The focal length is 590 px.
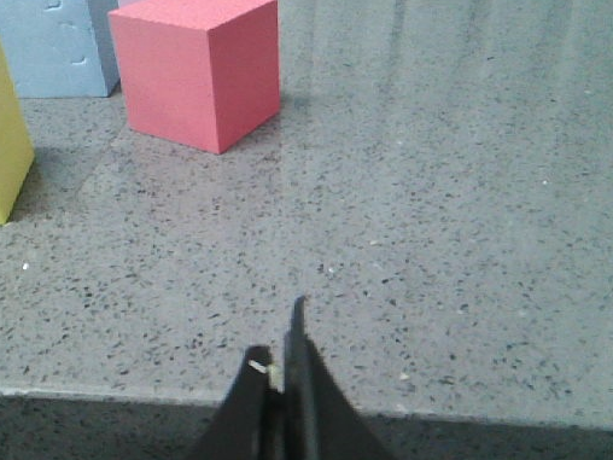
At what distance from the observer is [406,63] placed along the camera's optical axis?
39.6cm

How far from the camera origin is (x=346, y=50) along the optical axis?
0.419 m

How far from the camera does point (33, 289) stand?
21.1cm

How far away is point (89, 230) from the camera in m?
0.241

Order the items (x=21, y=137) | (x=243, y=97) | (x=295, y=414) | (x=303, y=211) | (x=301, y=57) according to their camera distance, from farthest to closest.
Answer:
(x=301, y=57) > (x=243, y=97) > (x=21, y=137) > (x=303, y=211) > (x=295, y=414)

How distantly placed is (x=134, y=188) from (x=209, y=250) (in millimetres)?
62

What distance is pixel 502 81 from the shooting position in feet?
1.211

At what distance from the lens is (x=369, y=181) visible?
0.895 feet

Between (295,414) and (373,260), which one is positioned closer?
(295,414)

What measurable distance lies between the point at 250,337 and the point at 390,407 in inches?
1.95

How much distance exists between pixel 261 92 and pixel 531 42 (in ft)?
0.721

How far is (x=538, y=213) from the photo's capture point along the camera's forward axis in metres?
0.252

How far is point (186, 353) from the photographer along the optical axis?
18.7 cm

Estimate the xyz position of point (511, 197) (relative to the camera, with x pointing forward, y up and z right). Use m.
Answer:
(0.261, 0.014, 0.087)

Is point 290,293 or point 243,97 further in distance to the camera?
point 243,97

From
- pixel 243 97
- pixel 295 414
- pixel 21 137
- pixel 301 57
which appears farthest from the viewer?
pixel 301 57

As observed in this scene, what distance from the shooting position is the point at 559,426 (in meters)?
0.168

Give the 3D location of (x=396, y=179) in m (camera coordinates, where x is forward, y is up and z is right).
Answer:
(0.275, 0.023, 0.041)

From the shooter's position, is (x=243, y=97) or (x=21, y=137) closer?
(x=21, y=137)

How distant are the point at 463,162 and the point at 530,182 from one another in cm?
3.1

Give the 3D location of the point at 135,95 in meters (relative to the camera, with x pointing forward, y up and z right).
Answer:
(0.303, 0.069, -0.088)

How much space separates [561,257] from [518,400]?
0.074 m

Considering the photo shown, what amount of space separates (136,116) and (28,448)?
18.0 cm
